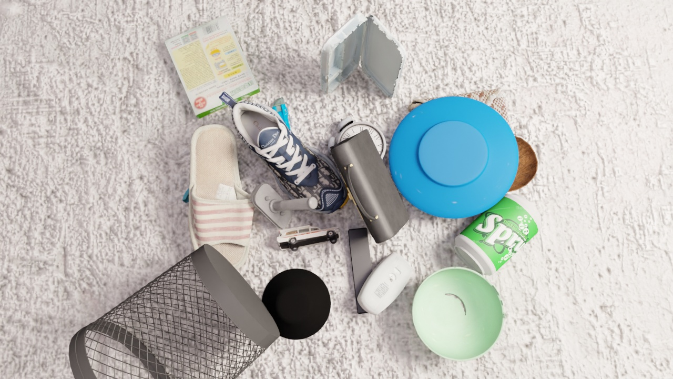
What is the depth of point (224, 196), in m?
0.817
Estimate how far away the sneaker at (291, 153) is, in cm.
83.0
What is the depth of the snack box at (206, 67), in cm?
93.4
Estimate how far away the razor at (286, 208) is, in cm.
82.4
